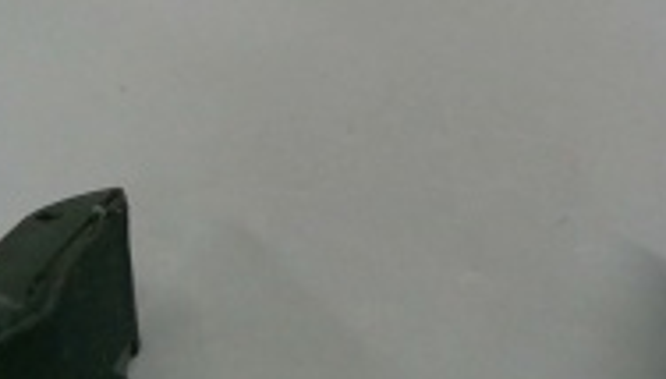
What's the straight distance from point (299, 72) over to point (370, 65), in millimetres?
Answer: 12
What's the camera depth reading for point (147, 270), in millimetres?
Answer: 114
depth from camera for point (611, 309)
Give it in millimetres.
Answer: 110
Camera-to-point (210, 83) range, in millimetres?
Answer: 129
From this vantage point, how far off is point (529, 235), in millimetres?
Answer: 115
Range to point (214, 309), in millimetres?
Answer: 111
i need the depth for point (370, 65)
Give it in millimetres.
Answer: 130
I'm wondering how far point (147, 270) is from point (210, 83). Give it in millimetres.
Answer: 34
